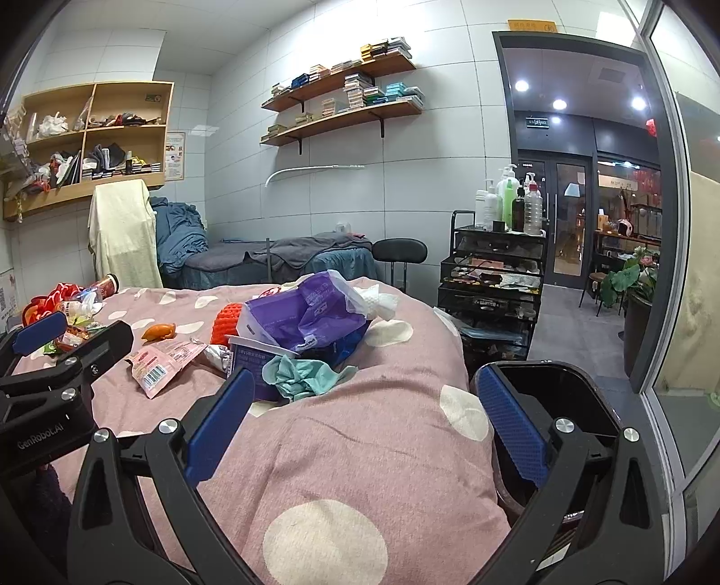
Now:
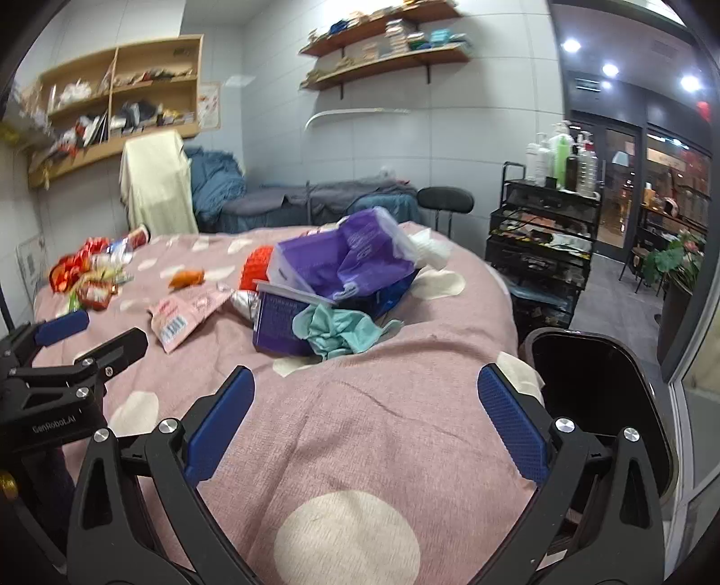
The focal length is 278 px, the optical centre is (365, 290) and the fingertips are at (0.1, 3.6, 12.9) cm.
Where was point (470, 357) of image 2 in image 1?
[417, 392]
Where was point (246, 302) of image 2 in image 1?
[218, 354]
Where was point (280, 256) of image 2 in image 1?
[248, 313]
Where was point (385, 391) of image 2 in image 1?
[344, 423]
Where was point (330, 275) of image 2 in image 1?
[292, 329]
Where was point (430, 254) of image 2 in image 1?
[379, 306]
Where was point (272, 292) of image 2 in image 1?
[242, 345]
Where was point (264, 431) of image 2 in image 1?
[245, 458]
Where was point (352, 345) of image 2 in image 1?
[314, 389]
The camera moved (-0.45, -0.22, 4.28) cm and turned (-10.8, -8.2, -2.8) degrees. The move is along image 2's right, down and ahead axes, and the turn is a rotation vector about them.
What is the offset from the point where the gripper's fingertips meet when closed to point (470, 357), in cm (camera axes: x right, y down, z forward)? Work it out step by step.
Match in image 1: (417, 392)
Lens distortion: too large to triangulate
Depth: about 20.7 cm
Right of the camera: about 8.5 cm
Down from the camera: about 5.4 cm
Offset = (right, down, depth) - fingertips = (8.5, 5.4, 20.7) - (0.1, 3.6, 12.9) = (8.4, 1.8, 7.8) cm
Is that point where the fingertips would close? no
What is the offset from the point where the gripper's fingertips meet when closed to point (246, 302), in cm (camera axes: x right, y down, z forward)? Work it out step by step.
Match in image 1: (218, 354)
Lens distortion: too large to triangulate
Depth: about 30.5 cm
Right of the camera: about -14.0 cm
Down from the camera: about 1.4 cm
Offset = (right, down, depth) - fingertips = (-14.0, 1.4, 30.5) - (0.1, 3.6, 12.9) = (-14.1, -2.2, 17.6) cm
Is that point where the fingertips would close? no
